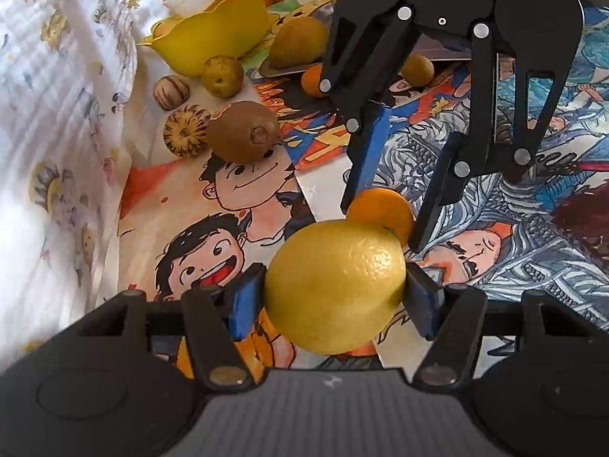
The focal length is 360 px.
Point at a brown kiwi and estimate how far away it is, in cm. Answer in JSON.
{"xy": [245, 129], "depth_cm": 26.2}
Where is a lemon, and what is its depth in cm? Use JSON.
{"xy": [334, 282], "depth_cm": 12.7}
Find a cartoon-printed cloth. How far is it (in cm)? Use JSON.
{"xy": [41, 53], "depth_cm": 15.1}
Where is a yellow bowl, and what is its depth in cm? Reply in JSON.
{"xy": [234, 26], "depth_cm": 44.0}
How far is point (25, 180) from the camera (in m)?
0.113
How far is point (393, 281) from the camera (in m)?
0.132
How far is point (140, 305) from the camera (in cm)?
8.7
